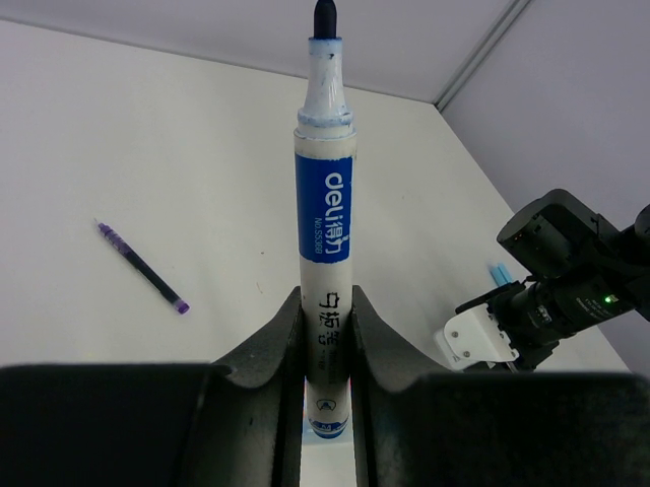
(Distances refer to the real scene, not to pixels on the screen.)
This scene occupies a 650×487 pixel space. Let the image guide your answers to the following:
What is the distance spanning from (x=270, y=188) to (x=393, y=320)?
0.223 meters

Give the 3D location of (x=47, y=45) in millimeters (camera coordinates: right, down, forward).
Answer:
(-341, -241, 473)

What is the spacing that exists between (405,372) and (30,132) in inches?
18.56

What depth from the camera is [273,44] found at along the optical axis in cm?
66.5

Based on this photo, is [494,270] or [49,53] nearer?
[49,53]

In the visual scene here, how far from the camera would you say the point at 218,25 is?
60.2cm

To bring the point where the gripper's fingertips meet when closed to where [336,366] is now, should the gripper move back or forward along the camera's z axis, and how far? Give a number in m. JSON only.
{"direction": "back", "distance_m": 0.026}

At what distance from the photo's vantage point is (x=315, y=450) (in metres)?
0.343

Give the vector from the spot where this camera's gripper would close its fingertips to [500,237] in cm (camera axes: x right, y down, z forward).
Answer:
(15.5, -2.5, 21.0)

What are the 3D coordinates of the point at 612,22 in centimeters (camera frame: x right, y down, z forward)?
(49.0, -38.7, 68.4)

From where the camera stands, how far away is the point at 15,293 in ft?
1.007

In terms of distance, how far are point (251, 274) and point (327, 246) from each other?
327mm

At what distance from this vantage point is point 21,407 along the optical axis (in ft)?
0.108

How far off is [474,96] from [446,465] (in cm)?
100.1

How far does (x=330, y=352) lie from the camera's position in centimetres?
12.1

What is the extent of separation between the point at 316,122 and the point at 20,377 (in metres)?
0.070

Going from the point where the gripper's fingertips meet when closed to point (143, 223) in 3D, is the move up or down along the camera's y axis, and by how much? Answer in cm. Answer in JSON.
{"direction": "up", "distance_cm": 4.0}

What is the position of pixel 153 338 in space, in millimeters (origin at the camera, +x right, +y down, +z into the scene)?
(-150, 79, 335)

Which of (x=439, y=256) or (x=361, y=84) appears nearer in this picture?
(x=439, y=256)

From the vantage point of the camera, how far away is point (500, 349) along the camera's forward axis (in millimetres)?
361

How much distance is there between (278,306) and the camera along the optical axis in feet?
1.347

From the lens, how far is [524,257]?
34.5 cm

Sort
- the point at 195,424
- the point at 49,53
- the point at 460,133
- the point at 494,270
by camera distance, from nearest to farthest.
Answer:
the point at 195,424 < the point at 49,53 < the point at 494,270 < the point at 460,133

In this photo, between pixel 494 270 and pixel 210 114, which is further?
pixel 494 270

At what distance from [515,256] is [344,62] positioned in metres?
0.558

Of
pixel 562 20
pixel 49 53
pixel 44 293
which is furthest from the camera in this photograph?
pixel 562 20

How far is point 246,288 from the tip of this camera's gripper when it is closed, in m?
0.271
